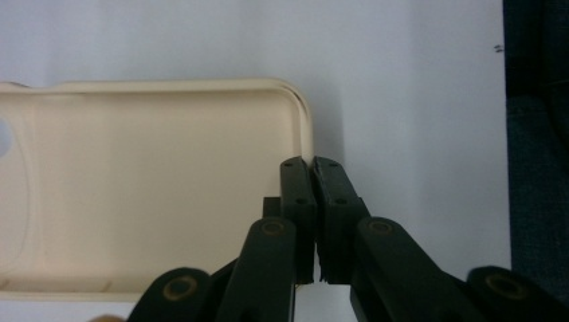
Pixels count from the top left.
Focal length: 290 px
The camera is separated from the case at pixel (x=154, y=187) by 116 mm.
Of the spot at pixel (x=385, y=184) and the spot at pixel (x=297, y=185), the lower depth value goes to the spot at pixel (x=297, y=185).
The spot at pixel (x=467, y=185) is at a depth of 115 mm.
